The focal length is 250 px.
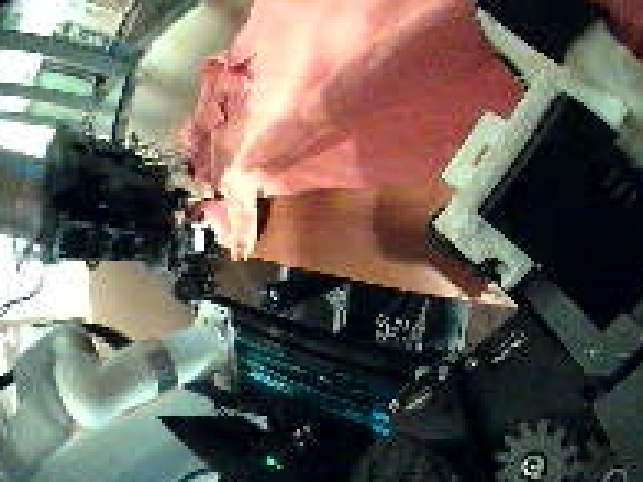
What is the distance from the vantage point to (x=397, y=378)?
0.31m

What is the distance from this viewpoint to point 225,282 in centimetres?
154.5

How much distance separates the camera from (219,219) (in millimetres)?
326

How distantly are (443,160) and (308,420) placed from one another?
1.519 feet

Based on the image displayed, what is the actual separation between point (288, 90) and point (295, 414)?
51.9cm

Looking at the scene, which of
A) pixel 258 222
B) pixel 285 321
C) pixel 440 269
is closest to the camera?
pixel 440 269

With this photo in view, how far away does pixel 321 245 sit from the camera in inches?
11.65

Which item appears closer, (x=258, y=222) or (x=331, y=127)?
(x=331, y=127)

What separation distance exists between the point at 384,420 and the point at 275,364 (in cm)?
20.7

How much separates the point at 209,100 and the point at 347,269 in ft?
1.14

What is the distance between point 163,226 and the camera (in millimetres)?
261

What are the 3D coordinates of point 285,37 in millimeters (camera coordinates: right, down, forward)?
(-60, -271, 276)

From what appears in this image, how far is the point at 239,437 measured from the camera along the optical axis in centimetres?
41.0

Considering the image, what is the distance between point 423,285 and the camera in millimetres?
236

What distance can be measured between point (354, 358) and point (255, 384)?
0.24 meters

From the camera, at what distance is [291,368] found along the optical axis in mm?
403

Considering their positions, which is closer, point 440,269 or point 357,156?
point 440,269

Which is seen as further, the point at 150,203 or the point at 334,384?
the point at 334,384

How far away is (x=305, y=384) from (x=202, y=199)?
0.33 m

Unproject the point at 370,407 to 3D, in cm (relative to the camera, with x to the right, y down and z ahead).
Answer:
(6.6, 25.4, 33.2)

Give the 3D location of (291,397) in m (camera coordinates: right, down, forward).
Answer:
(-0.061, 0.281, 0.409)

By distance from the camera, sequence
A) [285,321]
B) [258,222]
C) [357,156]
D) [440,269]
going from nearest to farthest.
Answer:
[440,269], [357,156], [258,222], [285,321]

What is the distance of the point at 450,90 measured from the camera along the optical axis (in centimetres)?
20.7
